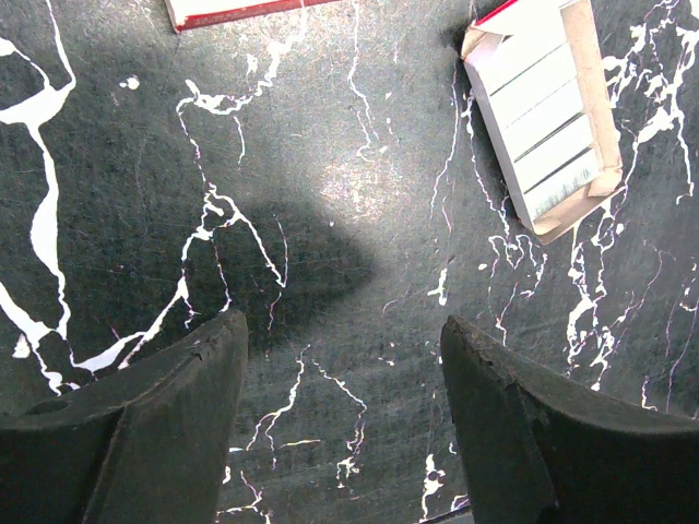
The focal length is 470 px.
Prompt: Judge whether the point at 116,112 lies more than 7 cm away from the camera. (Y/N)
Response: Y.

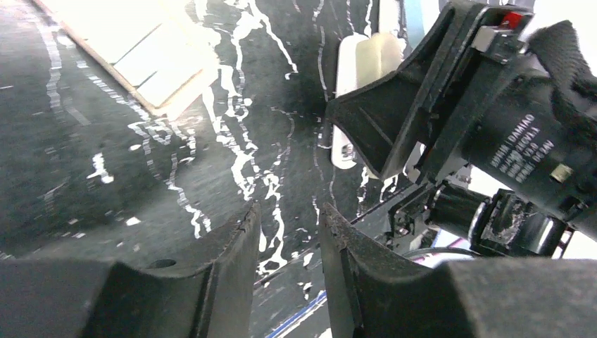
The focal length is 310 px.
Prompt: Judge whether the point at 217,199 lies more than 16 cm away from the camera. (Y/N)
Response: Y.

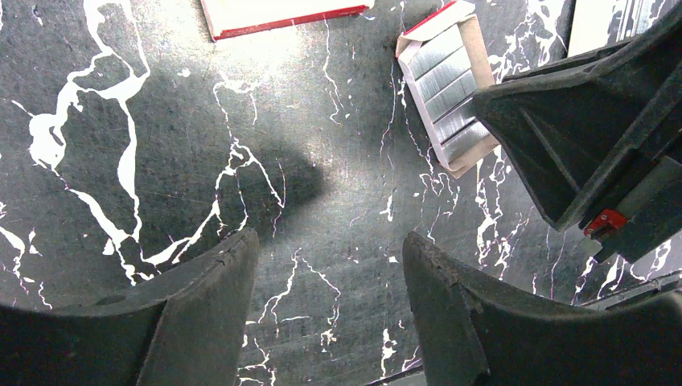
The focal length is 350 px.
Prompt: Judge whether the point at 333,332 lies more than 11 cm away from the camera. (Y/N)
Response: Y.

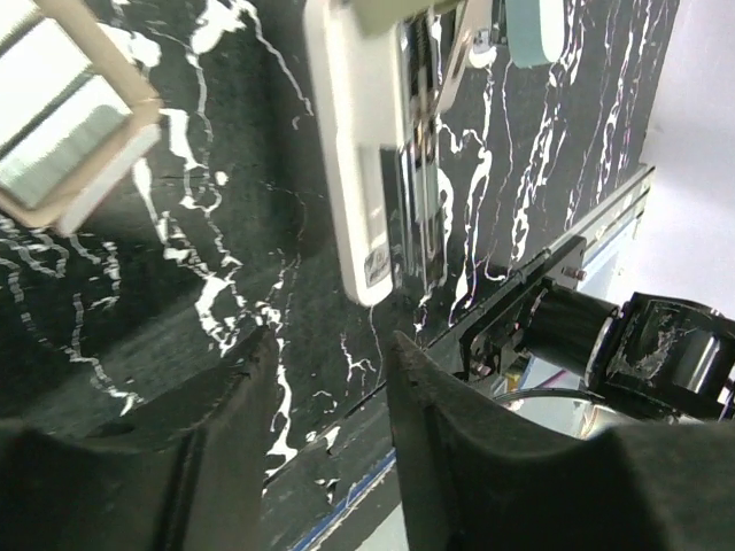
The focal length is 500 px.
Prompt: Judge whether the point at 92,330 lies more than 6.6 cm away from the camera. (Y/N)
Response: Y.

